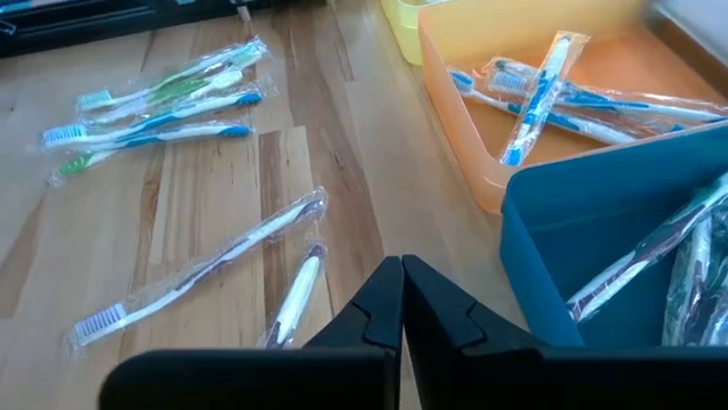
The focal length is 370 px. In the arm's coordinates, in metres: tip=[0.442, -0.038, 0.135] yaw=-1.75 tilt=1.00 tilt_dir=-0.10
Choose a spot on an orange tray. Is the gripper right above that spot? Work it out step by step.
Orange tray: pixel (473, 30)
Spot straight below the gripper: (417, 371)
Gap right in the picture ~ 0.074 m
Gap up in the picture ~ 0.279 m
Picture right, in the arm's axes = (cos(yaw), sin(yaw)) = (cos(-1.75), sin(-1.75)) = (-0.178, -0.984)
Picture up, in the arm's axes = (-sin(yaw), cos(yaw)) = (0.984, -0.178)
Move = gap right * picture right + gap up * picture up = 0.074 * (-0.178, -0.984) + 0.279 * (0.984, -0.178) = (0.261, -0.122) m
New position = tip + move = (0.442, -0.038) + (0.261, -0.122) = (0.703, -0.160) m
Distance to move = sqrt(0.261**2 + (-0.122)**2) = 0.288 m
Lined up (within 0.02 m)? 0.288 >= 0.02, so no
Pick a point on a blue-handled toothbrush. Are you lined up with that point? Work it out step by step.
Blue-handled toothbrush: pixel (585, 126)
Spot straight below the gripper: (417, 371)
Gap right in the picture ~ 0.149 m
Gap up in the picture ~ 0.177 m
Picture right, in the arm's axes = (cos(yaw), sin(yaw)) = (cos(-1.75), sin(-1.75)) = (-0.178, -0.984)
Picture up, in the arm's axes = (-sin(yaw), cos(yaw)) = (0.984, -0.178)
Move = gap right * picture right + gap up * picture up = 0.149 * (-0.178, -0.984) + 0.177 * (0.984, -0.178) = (0.148, -0.178) m
New position = tip + move = (0.442, -0.038) + (0.148, -0.178) = (0.590, -0.216) m
Distance to move = sqrt(0.148**2 + (-0.178)**2) = 0.231 m
Lined up (within 0.02 m)? 0.231 >= 0.02, so no
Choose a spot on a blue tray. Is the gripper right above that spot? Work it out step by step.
Blue tray: pixel (585, 204)
Spot straight below the gripper: (417, 371)
Gap right in the picture ~ 0.121 m
Gap up in the picture ~ 0.099 m
Picture right, in the arm's axes = (cos(yaw), sin(yaw)) = (cos(-1.75), sin(-1.75)) = (-0.178, -0.984)
Picture up, in the arm's axes = (-sin(yaw), cos(yaw)) = (0.984, -0.178)
Move = gap right * picture right + gap up * picture up = 0.121 * (-0.178, -0.984) + 0.099 * (0.984, -0.178) = (0.076, -0.137) m
New position = tip + move = (0.442, -0.038) + (0.076, -0.137) = (0.518, -0.175) m
Distance to move = sqrt(0.076**2 + (-0.137)**2) = 0.157 m
Lined up (within 0.02 m)? 0.157 >= 0.02, so no
